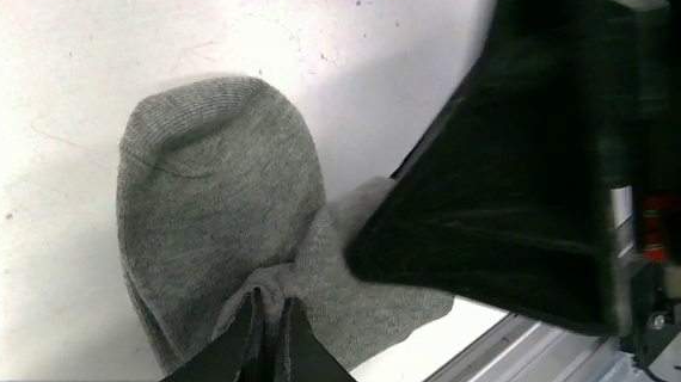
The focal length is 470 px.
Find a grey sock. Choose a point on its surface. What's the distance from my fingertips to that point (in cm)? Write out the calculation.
Where the fingertips would meet: at (278, 307), depth ~ 14.9 cm
Grey sock: at (220, 182), depth ~ 15.8 cm
Ahead = object depth - fingertip depth = 15.8 - 14.9 = 0.9 cm
Right of the fingertips ~ -2.0 cm
Down from the fingertips ~ -4.1 cm
Straight-line distance = sqrt(ahead**2 + right**2 + down**2) = sqrt(0.9**2 + (-2.0)**2 + (-4.1)**2) = 4.6 cm
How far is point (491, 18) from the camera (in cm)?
8.7
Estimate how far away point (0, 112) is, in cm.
13.5
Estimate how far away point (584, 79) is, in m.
0.082
